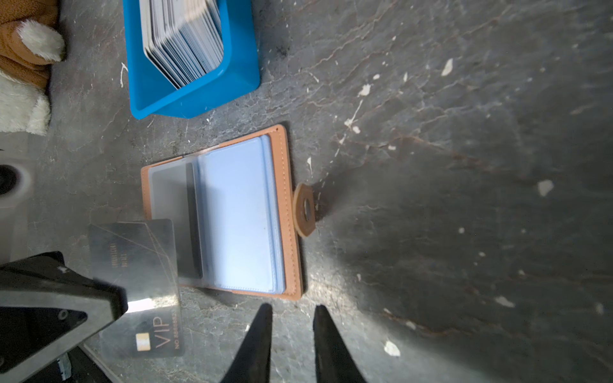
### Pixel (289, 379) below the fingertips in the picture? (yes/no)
yes

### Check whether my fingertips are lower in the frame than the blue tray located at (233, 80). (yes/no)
yes

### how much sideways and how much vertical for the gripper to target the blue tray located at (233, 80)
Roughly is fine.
3 centimeters left; 9 centimeters up

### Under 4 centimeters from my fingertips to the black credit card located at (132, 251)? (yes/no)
no

